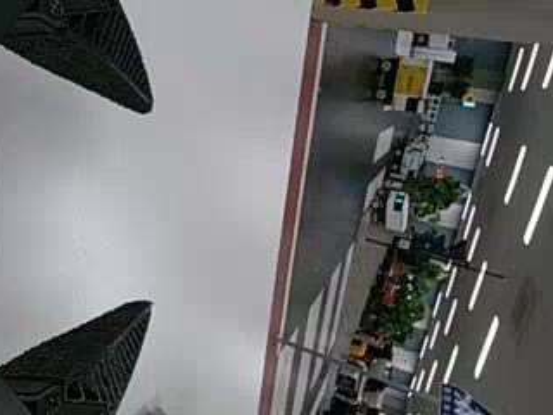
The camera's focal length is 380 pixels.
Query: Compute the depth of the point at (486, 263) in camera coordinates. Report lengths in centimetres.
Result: Roughly 813.1 centimetres
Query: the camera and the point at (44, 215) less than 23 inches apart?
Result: Yes
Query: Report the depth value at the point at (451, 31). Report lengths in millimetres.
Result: Roughly 2215 millimetres
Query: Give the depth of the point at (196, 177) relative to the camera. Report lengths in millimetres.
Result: Roughly 372 millimetres
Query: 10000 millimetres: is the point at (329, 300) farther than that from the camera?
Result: No
